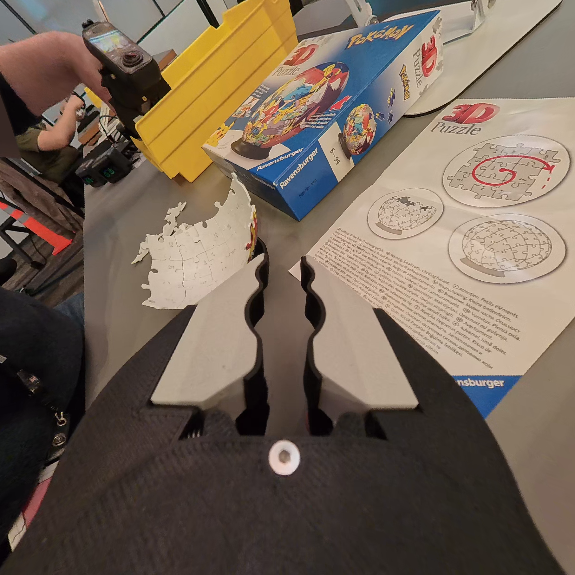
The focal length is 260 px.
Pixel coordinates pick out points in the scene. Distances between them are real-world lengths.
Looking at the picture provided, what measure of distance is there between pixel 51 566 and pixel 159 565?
1.6 centimetres

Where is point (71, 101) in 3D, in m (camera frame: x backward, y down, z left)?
(-1.424, -1.067, 1.242)

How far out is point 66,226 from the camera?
2001 mm

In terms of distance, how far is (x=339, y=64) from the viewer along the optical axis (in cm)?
24.4

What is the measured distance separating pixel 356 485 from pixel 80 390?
1.141ft

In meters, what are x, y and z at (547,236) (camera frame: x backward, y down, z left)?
(-0.140, -0.028, -0.140)

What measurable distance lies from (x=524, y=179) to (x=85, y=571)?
0.791ft

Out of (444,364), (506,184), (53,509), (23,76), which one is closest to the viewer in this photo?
(53,509)

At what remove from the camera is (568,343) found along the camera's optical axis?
116mm

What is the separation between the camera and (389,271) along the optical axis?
0.17 meters

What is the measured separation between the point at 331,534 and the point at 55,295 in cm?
321.1

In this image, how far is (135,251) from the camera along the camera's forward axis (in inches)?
14.85

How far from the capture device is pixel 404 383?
6.9 centimetres

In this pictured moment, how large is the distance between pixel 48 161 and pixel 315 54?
2.09m

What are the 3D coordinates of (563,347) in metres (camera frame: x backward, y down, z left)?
(-0.116, 0.027, -0.122)

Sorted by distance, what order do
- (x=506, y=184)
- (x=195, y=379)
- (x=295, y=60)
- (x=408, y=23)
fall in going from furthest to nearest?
(x=295, y=60), (x=408, y=23), (x=506, y=184), (x=195, y=379)

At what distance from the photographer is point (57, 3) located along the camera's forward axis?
9.598 feet

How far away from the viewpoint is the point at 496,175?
17.0 cm

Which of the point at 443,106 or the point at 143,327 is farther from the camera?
the point at 143,327

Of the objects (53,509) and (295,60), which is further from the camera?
(295,60)

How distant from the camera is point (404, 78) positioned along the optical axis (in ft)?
0.71

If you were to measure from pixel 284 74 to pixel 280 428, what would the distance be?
370mm

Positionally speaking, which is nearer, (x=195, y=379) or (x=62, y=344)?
(x=195, y=379)
